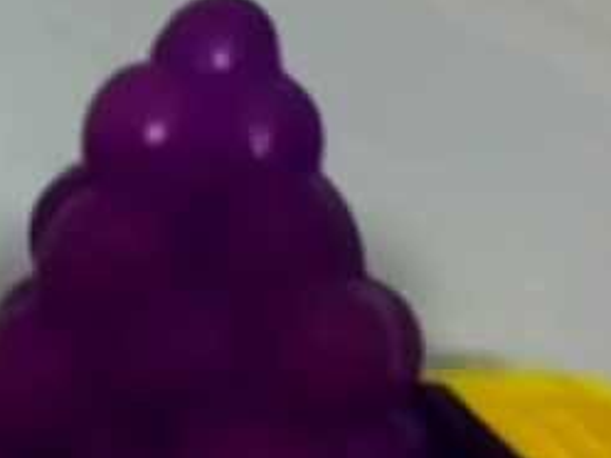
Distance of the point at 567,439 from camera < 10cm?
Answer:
nope
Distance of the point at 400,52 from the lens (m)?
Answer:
0.402m from the camera.
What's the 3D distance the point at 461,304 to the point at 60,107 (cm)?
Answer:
That's roughly 17.6cm.
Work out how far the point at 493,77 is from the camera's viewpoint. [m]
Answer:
Close to 0.409m.
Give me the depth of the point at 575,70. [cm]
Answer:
The depth is 42.1cm.
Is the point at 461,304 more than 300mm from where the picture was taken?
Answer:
yep
